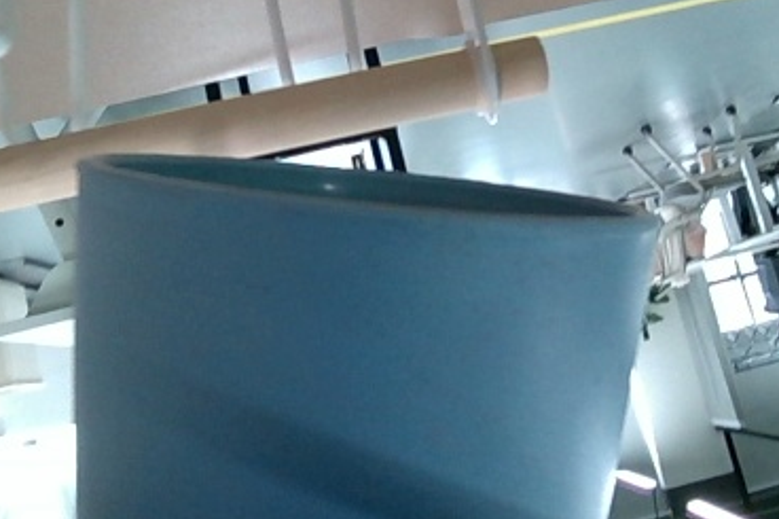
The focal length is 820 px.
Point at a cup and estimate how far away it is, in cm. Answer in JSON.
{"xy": [358, 412], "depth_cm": 7.4}
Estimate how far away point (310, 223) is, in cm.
7.0
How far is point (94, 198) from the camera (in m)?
0.08
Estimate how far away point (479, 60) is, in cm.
17.8
